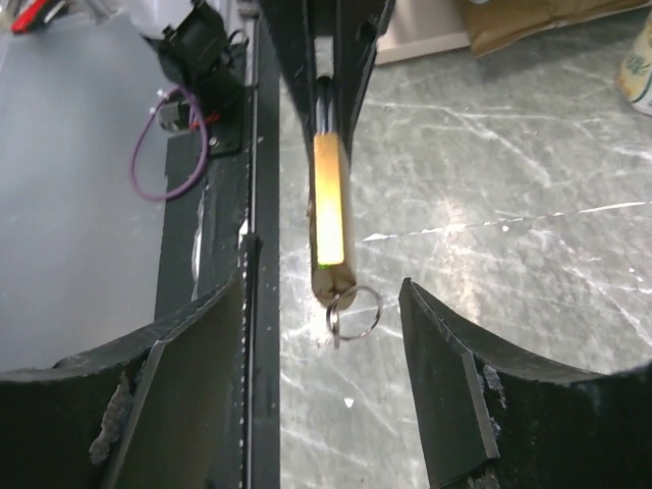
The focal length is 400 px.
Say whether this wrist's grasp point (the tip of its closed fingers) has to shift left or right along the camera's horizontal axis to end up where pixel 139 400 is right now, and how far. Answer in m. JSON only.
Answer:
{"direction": "left", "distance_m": 0.031}

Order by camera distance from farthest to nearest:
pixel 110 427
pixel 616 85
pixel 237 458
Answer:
pixel 616 85 → pixel 237 458 → pixel 110 427

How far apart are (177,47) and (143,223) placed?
0.744 feet

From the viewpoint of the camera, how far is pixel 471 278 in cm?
41.8

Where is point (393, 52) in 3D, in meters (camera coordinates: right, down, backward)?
(0.079, -0.250, -0.524)

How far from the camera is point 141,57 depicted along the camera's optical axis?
664mm

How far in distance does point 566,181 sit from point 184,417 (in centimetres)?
45.8

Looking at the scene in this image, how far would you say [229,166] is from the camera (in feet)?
1.766

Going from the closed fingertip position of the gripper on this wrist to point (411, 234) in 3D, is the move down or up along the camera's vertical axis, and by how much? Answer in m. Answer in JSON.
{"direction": "up", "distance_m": 0.027}

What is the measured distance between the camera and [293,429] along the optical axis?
1.317 ft

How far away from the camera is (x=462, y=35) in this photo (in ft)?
1.653

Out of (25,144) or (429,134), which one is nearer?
(429,134)

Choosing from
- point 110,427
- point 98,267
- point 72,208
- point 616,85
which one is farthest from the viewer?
point 72,208

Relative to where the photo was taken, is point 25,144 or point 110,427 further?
point 25,144

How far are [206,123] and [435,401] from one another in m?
0.551

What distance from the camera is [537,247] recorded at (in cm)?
41.5

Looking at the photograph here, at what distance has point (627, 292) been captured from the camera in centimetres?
38.1

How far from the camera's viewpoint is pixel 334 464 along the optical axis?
0.382m

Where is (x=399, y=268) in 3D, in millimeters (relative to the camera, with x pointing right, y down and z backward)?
(72, 29, -439)

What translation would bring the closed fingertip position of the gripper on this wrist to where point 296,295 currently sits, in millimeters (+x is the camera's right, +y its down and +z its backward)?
(-36, 42, -304)

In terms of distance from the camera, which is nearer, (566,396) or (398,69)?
(566,396)

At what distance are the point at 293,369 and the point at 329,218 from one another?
32.6 cm

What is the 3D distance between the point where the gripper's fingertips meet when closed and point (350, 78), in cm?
9.0

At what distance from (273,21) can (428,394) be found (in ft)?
0.457

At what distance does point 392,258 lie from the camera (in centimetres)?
44.5

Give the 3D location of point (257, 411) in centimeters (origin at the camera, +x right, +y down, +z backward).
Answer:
(-8.0, 17.8, -42.0)
